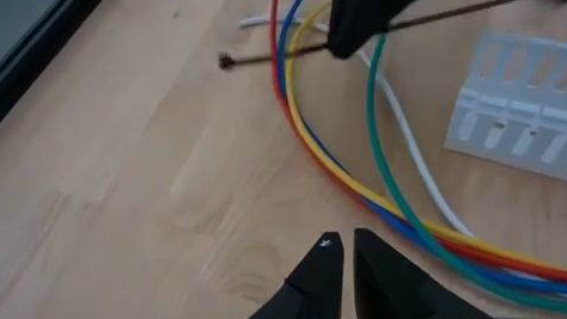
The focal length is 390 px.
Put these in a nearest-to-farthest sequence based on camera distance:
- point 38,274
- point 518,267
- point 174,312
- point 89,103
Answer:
1. point 518,267
2. point 174,312
3. point 38,274
4. point 89,103

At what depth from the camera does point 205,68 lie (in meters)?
0.302

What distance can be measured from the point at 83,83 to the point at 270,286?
0.230 meters

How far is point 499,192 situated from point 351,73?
126 millimetres

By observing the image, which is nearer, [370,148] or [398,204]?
[398,204]

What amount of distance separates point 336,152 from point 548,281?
0.408 feet

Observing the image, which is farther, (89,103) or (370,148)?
(89,103)

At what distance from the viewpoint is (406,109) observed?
0.244 metres

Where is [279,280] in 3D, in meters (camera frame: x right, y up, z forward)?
(-0.002, -0.061, 0.193)

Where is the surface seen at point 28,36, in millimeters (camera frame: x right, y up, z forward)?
(-215, 103, 344)

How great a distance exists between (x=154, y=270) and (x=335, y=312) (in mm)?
170

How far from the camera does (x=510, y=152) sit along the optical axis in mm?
199

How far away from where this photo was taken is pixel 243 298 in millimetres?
190

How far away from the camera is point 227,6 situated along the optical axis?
1.123 ft

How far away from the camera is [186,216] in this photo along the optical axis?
22.2 cm

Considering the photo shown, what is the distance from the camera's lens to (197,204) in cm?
22.4

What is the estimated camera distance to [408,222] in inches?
7.40

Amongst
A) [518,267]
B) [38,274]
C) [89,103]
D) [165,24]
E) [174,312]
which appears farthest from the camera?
[165,24]

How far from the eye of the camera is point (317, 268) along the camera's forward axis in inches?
3.09

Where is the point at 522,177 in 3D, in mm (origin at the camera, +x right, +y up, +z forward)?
(130, -10, 202)

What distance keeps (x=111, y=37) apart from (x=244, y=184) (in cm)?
21.3

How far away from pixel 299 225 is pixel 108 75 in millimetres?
211

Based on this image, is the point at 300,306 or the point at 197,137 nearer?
the point at 300,306
